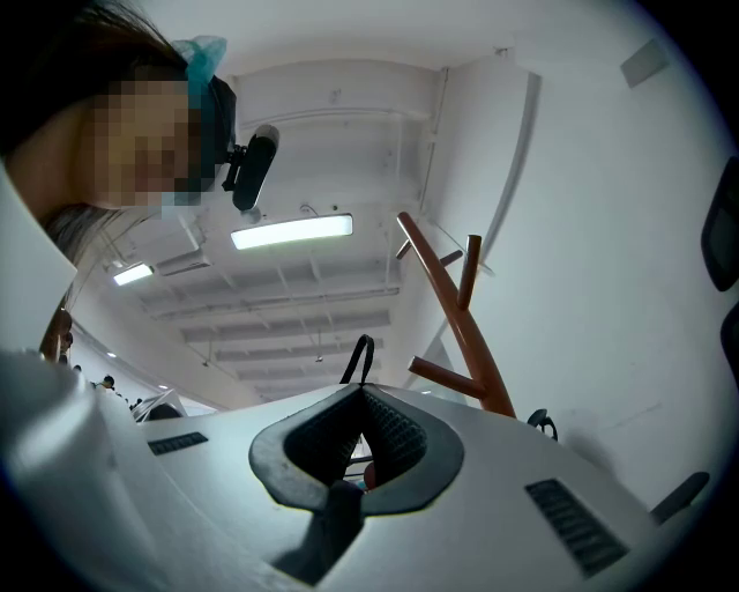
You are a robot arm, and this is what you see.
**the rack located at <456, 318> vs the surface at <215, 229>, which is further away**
the surface at <215, 229>

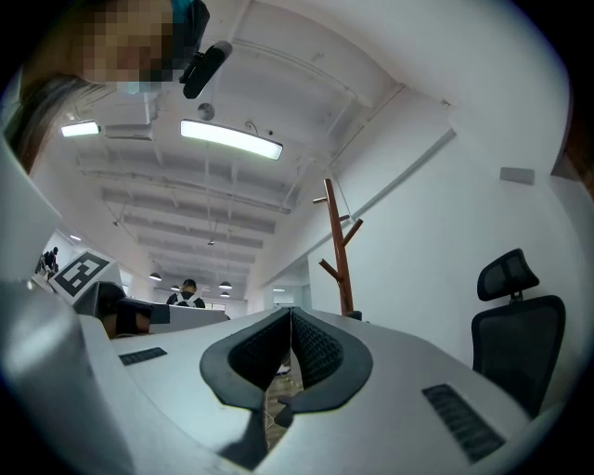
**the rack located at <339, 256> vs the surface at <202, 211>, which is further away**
the surface at <202, 211>

